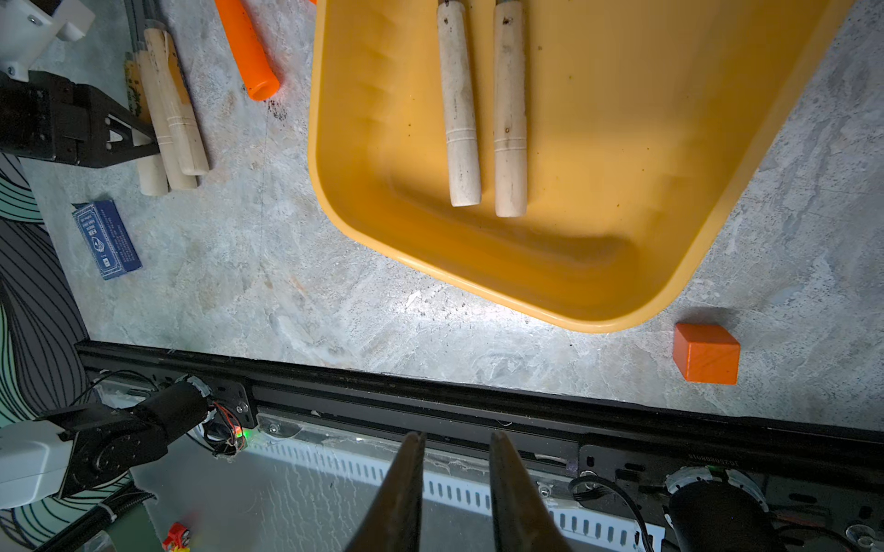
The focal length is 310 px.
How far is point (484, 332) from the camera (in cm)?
29.3
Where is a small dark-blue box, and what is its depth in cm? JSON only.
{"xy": [96, 215], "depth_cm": 39.9}
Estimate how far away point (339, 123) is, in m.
0.22
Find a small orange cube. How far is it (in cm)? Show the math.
Pixel: (707, 347)
Edges: (704, 382), (708, 325)
Size in the image = sqrt((708 - 704)^2 + (382 - 325)^2) = 57 px
Real size: about 3.8 cm
Distance from the camera = focal length * real size / size in the image = 310 * 3.8 / 57 = 20.7 cm
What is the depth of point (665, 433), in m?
0.26
